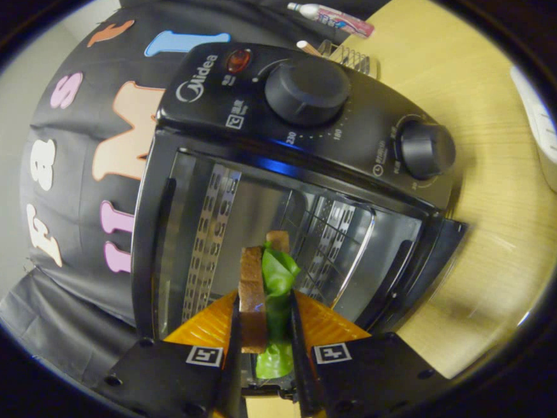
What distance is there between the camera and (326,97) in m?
0.072

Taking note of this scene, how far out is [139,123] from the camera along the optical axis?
468 millimetres

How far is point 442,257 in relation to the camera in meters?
0.109

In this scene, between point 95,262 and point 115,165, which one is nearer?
point 115,165

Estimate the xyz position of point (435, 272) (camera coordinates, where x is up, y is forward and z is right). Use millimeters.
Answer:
(-51, 111, 113)

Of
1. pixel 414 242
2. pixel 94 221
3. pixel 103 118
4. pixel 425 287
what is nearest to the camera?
pixel 425 287

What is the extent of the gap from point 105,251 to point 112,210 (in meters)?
0.205

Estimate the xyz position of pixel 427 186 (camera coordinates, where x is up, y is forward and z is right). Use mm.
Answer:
(17, 109, 96)

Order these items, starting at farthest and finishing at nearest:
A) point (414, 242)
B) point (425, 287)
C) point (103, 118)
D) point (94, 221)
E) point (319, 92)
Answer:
1. point (94, 221)
2. point (103, 118)
3. point (414, 242)
4. point (425, 287)
5. point (319, 92)

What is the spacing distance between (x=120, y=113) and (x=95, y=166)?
0.698ft

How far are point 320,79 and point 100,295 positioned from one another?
108.3cm

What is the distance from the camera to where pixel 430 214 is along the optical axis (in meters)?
0.127

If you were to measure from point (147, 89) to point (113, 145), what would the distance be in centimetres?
23.1

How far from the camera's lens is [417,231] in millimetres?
135

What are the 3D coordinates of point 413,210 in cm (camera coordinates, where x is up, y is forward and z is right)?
(-0.1, 12.7, 9.7)

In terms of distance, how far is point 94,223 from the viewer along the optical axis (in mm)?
524

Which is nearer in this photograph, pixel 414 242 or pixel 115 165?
pixel 414 242

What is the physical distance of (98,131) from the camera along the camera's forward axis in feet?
1.457

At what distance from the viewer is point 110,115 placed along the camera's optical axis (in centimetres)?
43.8

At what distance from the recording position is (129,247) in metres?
0.570

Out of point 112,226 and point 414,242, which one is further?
point 112,226

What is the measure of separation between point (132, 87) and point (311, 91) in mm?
714

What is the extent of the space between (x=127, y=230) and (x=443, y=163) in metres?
0.754
